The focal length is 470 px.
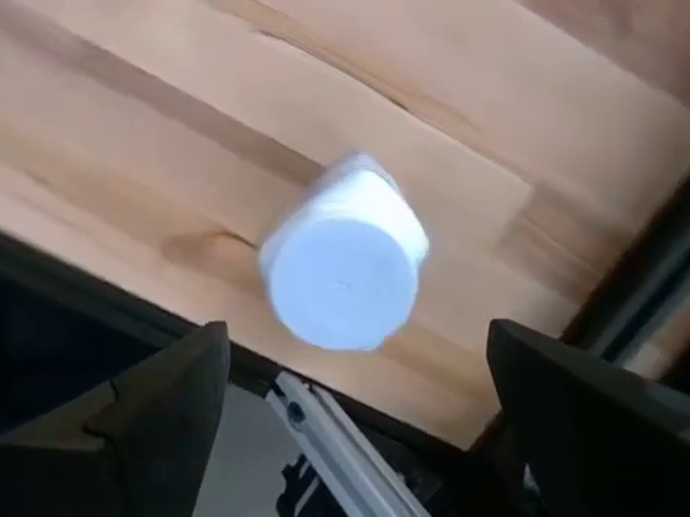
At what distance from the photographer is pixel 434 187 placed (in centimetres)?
20.1

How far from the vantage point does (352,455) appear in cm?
20.7

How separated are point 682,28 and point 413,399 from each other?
19.2cm

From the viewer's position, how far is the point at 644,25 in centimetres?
17.9

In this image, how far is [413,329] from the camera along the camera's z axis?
0.225m

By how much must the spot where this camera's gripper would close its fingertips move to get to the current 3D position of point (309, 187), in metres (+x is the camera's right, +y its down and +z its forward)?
(-0.020, -0.049, 0.091)

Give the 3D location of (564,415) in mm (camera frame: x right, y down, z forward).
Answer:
(37, 27, 80)

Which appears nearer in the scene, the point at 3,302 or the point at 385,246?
the point at 385,246

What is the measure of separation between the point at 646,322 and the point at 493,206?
0.079 meters

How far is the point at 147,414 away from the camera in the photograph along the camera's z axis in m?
0.065

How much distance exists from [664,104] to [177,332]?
233 millimetres

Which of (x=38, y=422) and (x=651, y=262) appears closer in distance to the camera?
(x=38, y=422)

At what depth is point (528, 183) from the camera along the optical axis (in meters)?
0.200

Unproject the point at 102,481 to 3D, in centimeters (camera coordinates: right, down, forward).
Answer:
(-2.9, 2.7, 5.4)

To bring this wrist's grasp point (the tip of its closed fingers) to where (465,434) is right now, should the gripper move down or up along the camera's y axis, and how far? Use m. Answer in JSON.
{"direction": "down", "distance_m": 0.073}

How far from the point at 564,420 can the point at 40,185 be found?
21.8cm

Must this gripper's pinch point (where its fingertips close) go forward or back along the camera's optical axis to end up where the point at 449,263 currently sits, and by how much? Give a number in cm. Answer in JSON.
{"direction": "forward", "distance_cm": 10.3}

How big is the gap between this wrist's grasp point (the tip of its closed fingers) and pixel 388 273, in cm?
2.2

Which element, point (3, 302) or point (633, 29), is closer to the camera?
point (633, 29)

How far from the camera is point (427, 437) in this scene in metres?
0.244

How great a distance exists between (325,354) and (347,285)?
0.112 metres

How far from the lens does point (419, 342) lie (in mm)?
227

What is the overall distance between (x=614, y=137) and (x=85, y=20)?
21.7cm

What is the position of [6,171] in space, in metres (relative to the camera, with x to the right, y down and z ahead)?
(-0.150, -0.039, 0.198)

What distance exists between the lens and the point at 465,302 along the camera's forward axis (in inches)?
8.65

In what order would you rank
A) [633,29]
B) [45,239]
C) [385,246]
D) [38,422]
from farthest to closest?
1. [45,239]
2. [633,29]
3. [385,246]
4. [38,422]

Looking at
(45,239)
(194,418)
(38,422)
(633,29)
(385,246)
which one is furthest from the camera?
(45,239)
